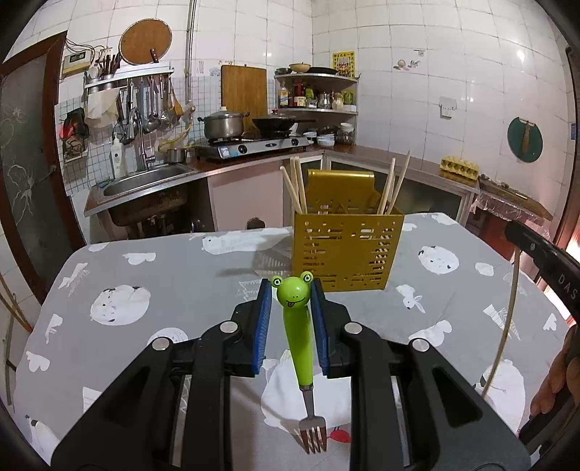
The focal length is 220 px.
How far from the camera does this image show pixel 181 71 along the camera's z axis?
1.10 metres

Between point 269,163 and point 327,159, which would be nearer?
point 269,163

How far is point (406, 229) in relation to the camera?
49.1 centimetres

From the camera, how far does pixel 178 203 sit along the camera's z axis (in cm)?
102.4

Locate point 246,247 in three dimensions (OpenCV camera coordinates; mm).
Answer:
(-83, 32, 423)

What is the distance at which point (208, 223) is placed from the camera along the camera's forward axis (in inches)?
46.63

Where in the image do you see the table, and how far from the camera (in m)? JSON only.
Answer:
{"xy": [181, 275], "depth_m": 0.347}

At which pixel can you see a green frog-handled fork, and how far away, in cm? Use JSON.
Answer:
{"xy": [298, 337], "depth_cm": 11.6}

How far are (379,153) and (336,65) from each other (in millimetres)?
1048

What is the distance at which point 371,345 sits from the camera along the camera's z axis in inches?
2.53

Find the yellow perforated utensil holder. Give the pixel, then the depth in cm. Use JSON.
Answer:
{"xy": [346, 250], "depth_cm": 29.7}

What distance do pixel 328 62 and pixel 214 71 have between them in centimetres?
116.6

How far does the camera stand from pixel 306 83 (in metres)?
1.72

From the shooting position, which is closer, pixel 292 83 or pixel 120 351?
pixel 120 351

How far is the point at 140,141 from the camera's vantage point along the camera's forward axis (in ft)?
3.49

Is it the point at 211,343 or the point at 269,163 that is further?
the point at 269,163

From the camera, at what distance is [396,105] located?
4.986 ft

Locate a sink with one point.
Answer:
(145, 181)

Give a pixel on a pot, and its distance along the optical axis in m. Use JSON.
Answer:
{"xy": [223, 125], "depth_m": 1.151}

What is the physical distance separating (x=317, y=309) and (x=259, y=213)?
4.425 feet

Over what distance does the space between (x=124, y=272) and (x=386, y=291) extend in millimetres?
466

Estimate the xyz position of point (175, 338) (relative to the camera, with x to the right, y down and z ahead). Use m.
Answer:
(-0.148, 0.139, 0.240)

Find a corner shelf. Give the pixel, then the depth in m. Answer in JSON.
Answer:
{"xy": [315, 98], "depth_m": 1.759}
